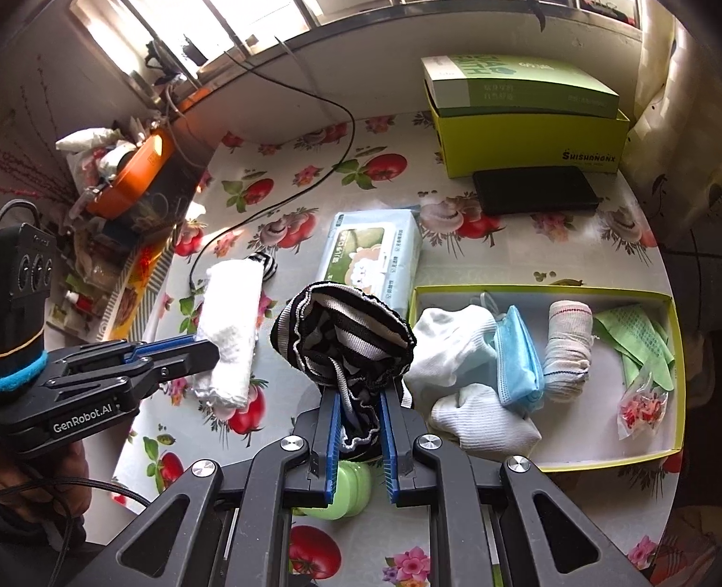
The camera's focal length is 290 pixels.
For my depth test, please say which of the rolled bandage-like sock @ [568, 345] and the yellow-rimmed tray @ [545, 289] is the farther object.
The yellow-rimmed tray.
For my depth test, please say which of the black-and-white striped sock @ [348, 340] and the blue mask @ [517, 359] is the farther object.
The blue mask.
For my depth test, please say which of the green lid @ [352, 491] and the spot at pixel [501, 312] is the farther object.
The spot at pixel [501, 312].
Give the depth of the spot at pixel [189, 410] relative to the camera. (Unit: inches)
13.1 in.
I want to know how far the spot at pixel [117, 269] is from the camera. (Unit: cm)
60.0 cm.
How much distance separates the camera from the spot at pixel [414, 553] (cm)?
17.7 cm.
